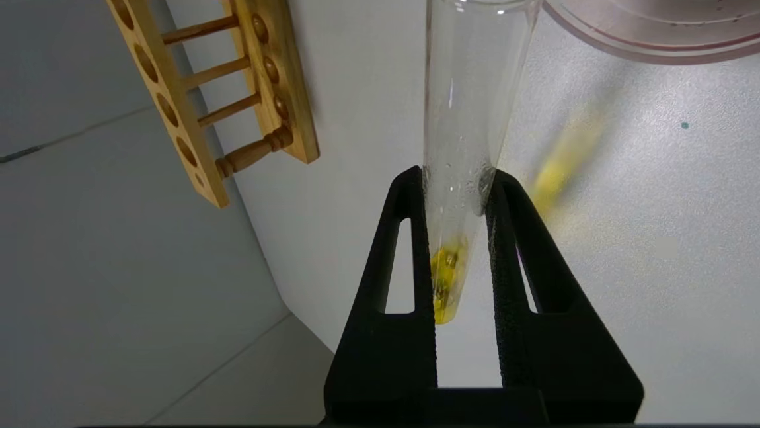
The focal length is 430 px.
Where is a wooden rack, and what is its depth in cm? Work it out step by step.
Pixel: (256, 20)
Endpoints: (150, 95), (292, 28)
Size in the image = √((292 − 150)² + (95 − 28)²) = 157 px
Actual size ≈ 9.5 cm
Depth = focal length × actual size / size in the image = 430 × 9.5 / 157 = 26.0 cm
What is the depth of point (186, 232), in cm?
54.0
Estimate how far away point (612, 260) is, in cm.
19.4
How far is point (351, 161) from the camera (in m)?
0.314
